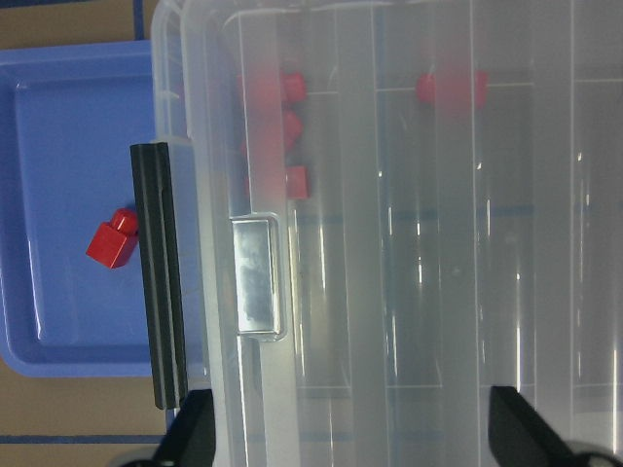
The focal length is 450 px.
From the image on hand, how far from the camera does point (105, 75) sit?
0.459 metres

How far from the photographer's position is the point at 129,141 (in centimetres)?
47.0

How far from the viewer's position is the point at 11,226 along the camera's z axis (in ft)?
1.541

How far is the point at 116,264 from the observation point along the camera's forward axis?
45.6 centimetres

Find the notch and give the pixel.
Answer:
(254, 274)

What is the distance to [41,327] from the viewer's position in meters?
0.492

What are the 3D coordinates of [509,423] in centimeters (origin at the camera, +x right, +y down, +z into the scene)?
(5.6, 5.4, 13.0)

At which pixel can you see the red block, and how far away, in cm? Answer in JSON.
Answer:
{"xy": [112, 237], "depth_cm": 44.9}

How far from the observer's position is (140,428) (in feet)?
1.627

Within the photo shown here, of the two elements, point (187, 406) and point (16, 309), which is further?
point (16, 309)

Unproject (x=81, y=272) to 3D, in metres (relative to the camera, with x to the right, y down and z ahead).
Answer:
(-0.250, 0.040, 0.485)

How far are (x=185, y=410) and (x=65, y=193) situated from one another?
42.8cm

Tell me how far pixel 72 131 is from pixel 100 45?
0.311 ft

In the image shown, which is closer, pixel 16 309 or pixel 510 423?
pixel 510 423

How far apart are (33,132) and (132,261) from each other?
171 mm

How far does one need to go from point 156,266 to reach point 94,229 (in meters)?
0.228

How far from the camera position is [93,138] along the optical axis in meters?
0.472

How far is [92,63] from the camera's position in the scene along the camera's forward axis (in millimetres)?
445
